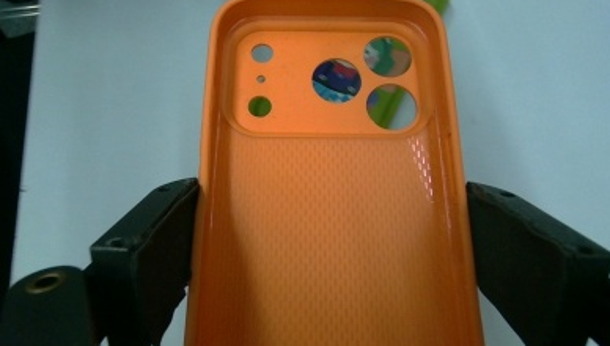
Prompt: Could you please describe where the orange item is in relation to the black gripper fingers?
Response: The orange item is between the two black gripper fingers.

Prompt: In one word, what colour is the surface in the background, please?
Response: White

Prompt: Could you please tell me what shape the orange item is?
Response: It is a rectangle with rounded corners.

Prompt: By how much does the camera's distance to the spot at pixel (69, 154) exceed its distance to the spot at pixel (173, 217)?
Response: 11.6 centimetres

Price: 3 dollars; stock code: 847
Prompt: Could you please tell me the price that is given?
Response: 3 dollars

